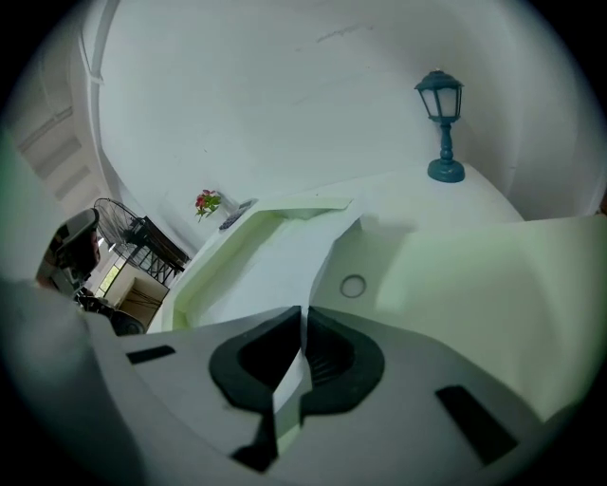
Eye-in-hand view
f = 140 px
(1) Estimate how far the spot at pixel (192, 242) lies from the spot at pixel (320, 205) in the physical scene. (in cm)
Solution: Around 135.6 cm, point to point.
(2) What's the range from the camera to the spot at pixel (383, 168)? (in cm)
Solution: Approximately 27.8 cm.
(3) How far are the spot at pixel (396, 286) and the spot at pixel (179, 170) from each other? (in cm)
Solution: I'd say 82.2 cm.
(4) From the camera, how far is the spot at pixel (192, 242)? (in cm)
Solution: That's 108.5 cm.
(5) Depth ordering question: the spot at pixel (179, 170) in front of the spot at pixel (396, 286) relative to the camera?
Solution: no
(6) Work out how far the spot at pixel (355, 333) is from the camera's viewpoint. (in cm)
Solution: The depth is 6.8 cm.
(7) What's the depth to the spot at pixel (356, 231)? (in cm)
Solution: It's roughly 20.0 cm from the lens.
